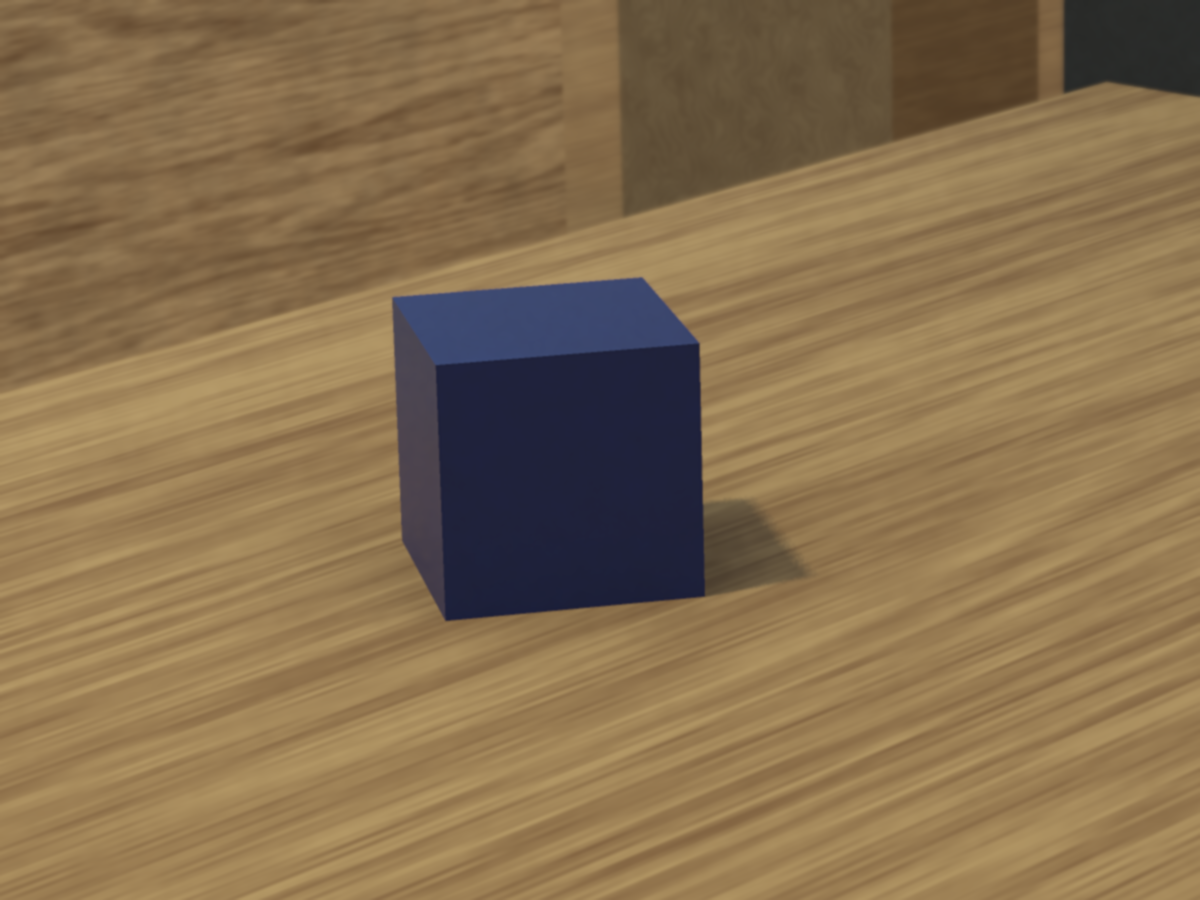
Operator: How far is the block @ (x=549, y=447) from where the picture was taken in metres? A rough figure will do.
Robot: 0.63 metres
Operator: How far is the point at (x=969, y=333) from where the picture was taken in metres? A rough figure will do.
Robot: 0.77 metres
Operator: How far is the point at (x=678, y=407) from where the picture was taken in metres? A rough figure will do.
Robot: 0.63 metres
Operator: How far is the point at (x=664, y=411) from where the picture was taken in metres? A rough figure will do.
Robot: 0.63 metres
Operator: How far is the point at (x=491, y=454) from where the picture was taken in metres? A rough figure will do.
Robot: 0.63 metres
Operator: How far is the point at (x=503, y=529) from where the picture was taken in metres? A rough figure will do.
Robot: 0.63 metres
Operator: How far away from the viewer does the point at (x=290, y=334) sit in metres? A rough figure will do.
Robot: 0.78 metres
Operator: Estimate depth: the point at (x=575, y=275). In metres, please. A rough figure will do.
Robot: 0.82 metres
